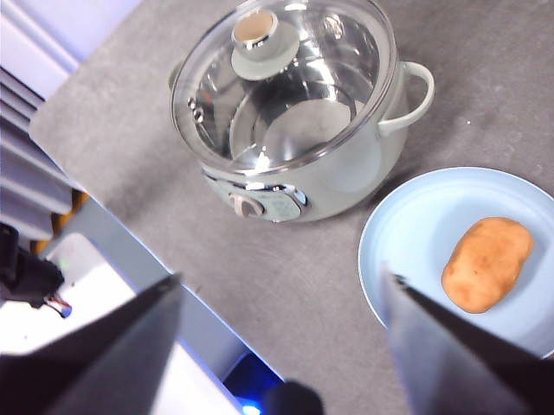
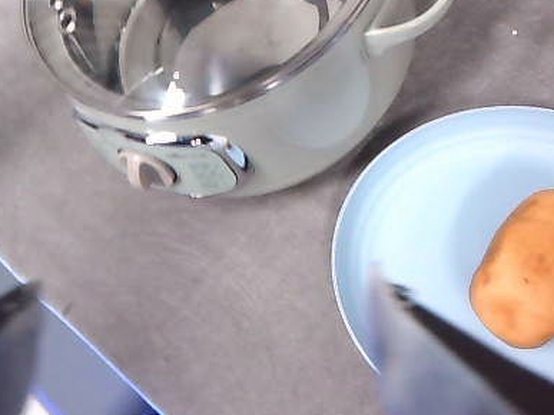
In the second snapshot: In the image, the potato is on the right.
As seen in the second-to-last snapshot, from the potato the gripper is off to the left.
